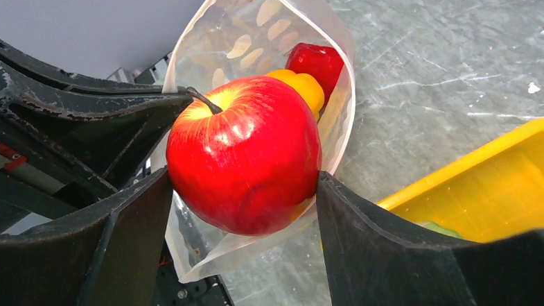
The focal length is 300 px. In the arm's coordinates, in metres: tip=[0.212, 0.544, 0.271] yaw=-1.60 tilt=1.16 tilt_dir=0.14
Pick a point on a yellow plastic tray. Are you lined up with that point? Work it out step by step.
Yellow plastic tray: at (479, 198)
Going straight down, the gripper lands at: (243, 175)
Offset right in the picture: about 0.168 m
Offset up in the picture: about 0.000 m
Picture right, in the arm's axes = (cos(yaw), sin(yaw)) = (cos(-1.60), sin(-1.60)) = (-0.029, -1.000)
Picture up, in the arm's axes = (-sin(yaw), cos(yaw)) = (1.000, -0.029)
Move = offset right * picture right + offset up * picture up = 0.168 * (-0.029, -1.000) + 0.000 * (1.000, -0.029) = (-0.005, -0.168) m
Goal = tip + move = (0.212, 0.544) + (-0.005, -0.168) = (0.207, 0.376) m
Distance to move = sqrt((-0.005)^2 + (-0.168)^2) = 0.168 m
Lined up (within 0.02 m)? 0.168 >= 0.02, so no
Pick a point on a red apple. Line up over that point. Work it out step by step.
Red apple: at (244, 148)
Going straight down, the gripper lands at: (243, 175)
Offset right in the picture: about 0.011 m
Offset up in the picture: about 0.007 m
Picture right, in the arm's axes = (cos(yaw), sin(yaw)) = (cos(-1.60), sin(-1.60)) = (-0.029, -1.000)
Picture up, in the arm's axes = (-sin(yaw), cos(yaw)) = (1.000, -0.029)
Move = offset right * picture right + offset up * picture up = 0.011 * (-0.029, -1.000) + 0.007 * (1.000, -0.029) = (0.007, -0.011) m
Goal = tip + move = (0.212, 0.544) + (0.007, -0.011) = (0.219, 0.533) m
Distance to move = sqrt(0.007^2 + (-0.011)^2) = 0.013 m
Lined up before the move (within 0.02 m)? 0.013 < 0.02, so yes
